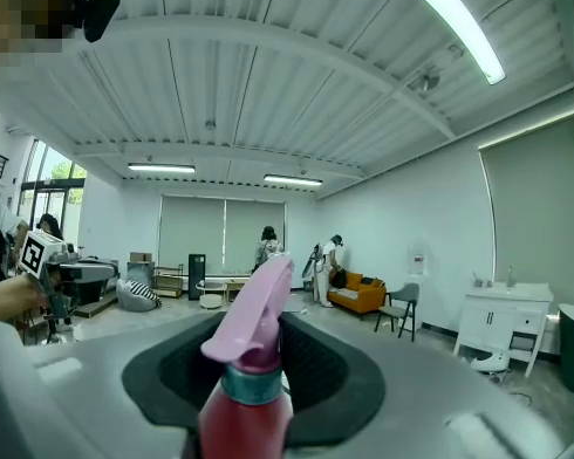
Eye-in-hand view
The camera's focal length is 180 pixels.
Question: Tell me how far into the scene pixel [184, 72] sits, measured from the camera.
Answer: approx. 47.1 inches

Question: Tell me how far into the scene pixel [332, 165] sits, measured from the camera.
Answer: approx. 138.9 inches

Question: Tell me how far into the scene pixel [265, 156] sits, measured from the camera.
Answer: approx. 117.4 inches

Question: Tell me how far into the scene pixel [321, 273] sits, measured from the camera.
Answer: approx. 160.9 inches

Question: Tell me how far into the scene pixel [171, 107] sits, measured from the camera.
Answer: approx. 64.2 inches

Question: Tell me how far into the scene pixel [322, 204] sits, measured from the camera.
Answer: approx. 222.7 inches

